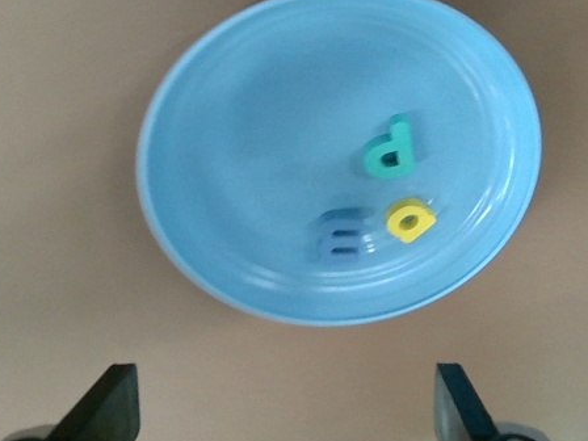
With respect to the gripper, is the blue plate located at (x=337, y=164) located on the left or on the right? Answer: Going by the photo, right.
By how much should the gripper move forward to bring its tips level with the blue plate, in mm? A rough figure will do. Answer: Close to 113 mm.
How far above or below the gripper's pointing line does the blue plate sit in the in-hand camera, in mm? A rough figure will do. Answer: Just 62 mm up.
